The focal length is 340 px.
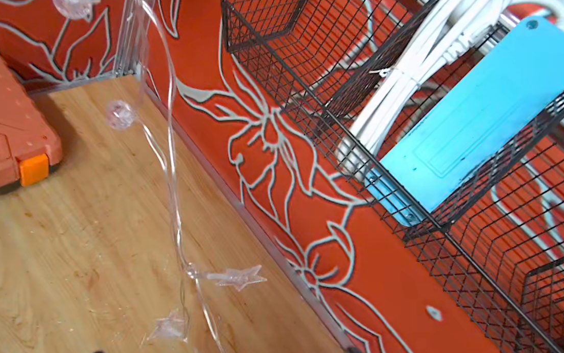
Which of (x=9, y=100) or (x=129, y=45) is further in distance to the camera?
(x=129, y=45)

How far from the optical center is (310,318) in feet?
1.751

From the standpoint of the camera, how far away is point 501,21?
27.4 cm

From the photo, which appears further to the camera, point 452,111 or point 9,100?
point 9,100

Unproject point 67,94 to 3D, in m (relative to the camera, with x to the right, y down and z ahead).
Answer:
(-0.357, -0.127, 0.519)

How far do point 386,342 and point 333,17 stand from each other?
0.427 meters

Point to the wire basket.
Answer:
[276, 5]

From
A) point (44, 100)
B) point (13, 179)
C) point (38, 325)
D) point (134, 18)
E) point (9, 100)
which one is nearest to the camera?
point (38, 325)

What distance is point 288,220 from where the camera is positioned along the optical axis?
56.5 cm

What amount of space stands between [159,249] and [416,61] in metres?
0.375

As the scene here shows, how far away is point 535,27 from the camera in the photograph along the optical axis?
27.3 centimetres

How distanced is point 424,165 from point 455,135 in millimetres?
28

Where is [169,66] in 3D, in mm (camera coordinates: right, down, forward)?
(-205, -185, 591)

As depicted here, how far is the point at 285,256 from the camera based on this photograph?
593mm

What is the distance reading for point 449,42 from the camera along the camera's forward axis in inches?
10.58

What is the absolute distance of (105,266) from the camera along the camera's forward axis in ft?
1.351

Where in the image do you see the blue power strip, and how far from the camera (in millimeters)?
(479, 111), 273 millimeters

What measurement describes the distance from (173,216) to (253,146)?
0.163 meters

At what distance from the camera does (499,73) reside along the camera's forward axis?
0.273m
